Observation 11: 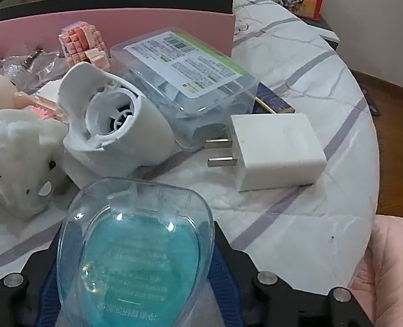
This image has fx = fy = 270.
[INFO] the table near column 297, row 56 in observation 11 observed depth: 239 mm
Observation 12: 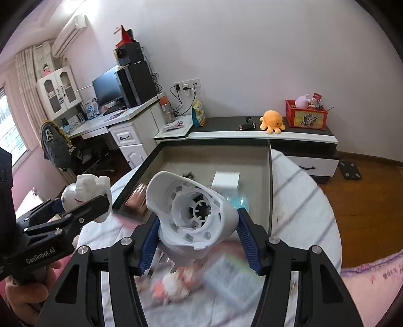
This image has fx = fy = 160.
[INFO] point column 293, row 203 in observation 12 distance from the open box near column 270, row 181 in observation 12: 70 mm
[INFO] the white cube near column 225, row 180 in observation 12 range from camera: 294 mm
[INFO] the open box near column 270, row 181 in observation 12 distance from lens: 236 mm
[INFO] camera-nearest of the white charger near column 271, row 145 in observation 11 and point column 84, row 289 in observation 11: point column 84, row 289 in observation 11
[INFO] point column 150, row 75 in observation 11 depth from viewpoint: 151 mm
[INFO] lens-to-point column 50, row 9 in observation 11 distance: 175 mm
